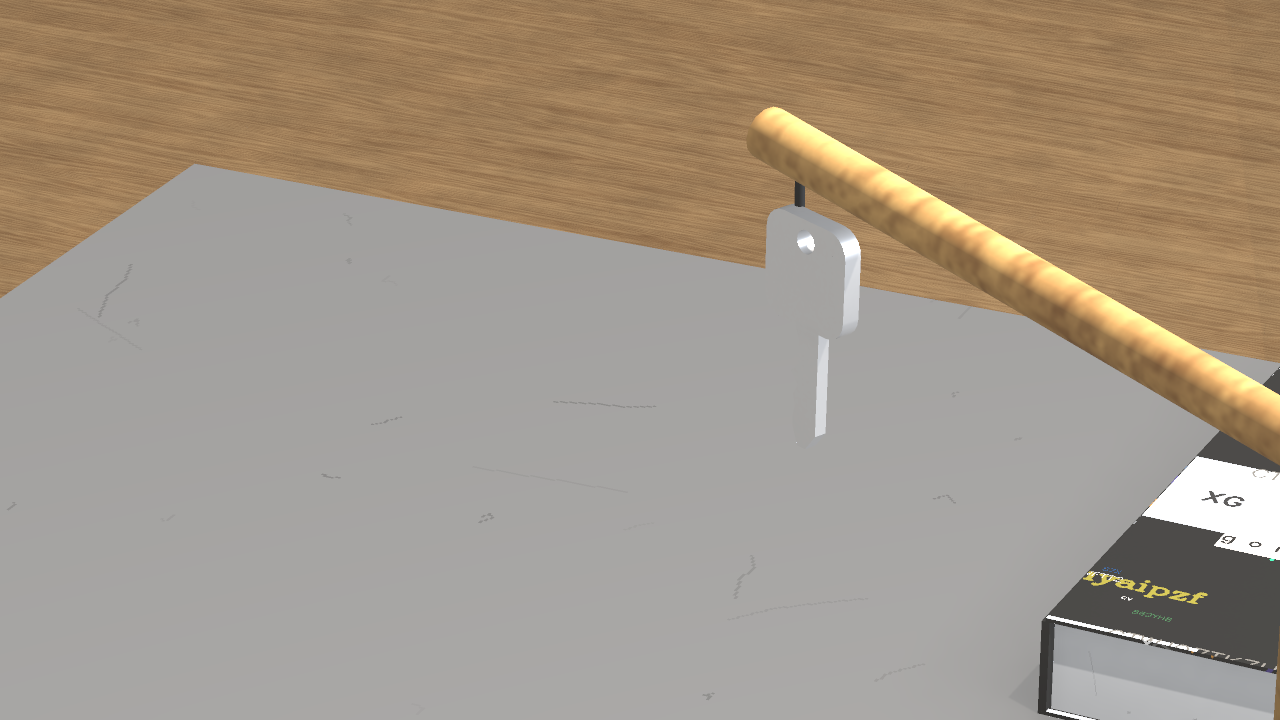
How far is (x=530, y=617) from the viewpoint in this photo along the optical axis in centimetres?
119.0

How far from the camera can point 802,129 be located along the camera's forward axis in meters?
0.776

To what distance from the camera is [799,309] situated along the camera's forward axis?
78.4 cm

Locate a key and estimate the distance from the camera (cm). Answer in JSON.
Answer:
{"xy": [812, 301], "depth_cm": 78.1}

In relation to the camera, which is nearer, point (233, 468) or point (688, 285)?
point (233, 468)

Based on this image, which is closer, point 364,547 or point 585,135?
point 364,547

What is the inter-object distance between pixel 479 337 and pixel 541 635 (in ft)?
0.573

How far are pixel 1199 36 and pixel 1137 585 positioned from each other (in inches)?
114.56

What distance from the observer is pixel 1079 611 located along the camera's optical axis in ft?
3.740

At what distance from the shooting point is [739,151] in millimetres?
3793

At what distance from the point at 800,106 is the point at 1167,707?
2.760 m

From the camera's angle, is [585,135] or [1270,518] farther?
[585,135]

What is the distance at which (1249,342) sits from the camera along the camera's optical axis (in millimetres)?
3472

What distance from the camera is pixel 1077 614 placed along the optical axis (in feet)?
3.735

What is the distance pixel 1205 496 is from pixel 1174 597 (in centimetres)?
5.5

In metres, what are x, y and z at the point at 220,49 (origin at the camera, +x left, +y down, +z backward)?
(0.336, -0.249, -3.986)

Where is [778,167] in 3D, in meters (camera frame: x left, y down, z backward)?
(-0.022, -0.030, -0.778)

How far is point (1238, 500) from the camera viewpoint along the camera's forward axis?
1.193 metres
